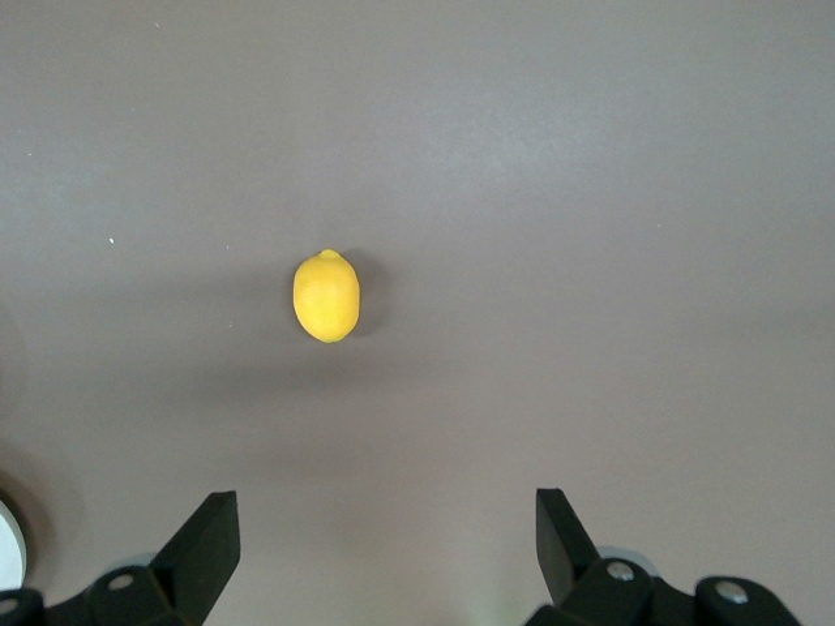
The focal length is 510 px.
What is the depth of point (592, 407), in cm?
56.3
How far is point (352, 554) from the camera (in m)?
0.602
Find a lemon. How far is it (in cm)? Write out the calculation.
Location: (326, 286)
Edges: (326, 249), (326, 342)
Apparent span = 342 - 249 = 93 px
Physical span: about 8.9 cm
Distance = focal length * physical span / apparent span = 510 * 8.9 / 93 = 48.8 cm
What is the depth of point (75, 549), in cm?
59.4
